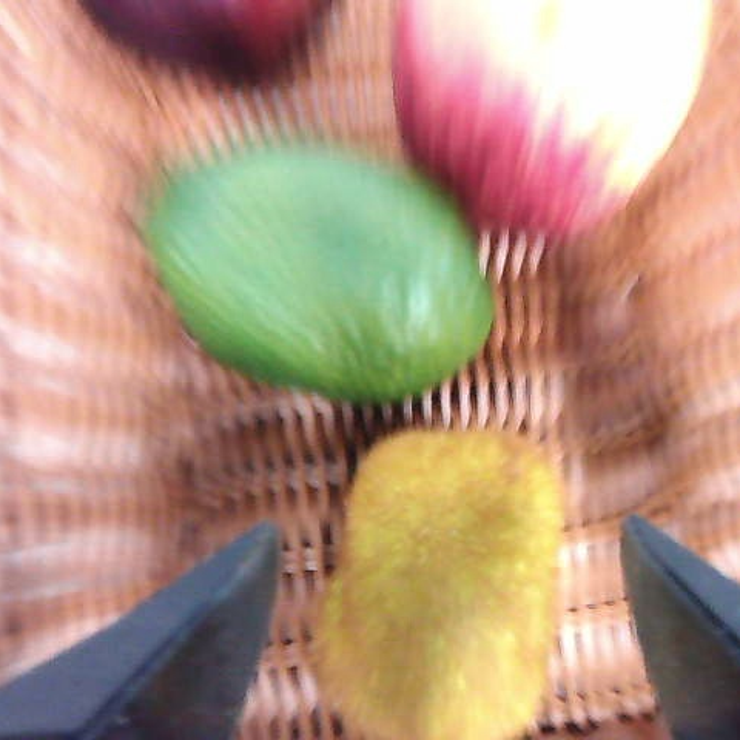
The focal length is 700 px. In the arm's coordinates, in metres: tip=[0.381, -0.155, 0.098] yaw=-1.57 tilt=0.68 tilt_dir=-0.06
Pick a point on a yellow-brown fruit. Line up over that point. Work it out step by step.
Yellow-brown fruit: at (438, 586)
Where the gripper would land: (453, 547)
Gap right in the picture ≈ -0.003 m
Gap up in the picture ≈ -0.007 m
Picture right, in the arm's axes = (cos(yaw), sin(yaw)) = (cos(-1.57), sin(-1.57)) = (0.001, -1.000)
Picture up, in the arm's axes = (-sin(yaw), cos(yaw)) = (1.000, 0.001)
Move = gap right * picture right + gap up * picture up = -0.003 * (0.001, -1.000) + (-0.007) * (1.000, 0.001) = (-0.007, 0.003) m
New position = tip + move = (0.381, -0.155) + (-0.007, 0.003) = (0.374, -0.152) m
Distance to move = sqrt((-0.007)^2 + 0.003^2) = 0.008 m
Lined up before the move (within 0.02 m)? 0.008 < 0.02, so yes
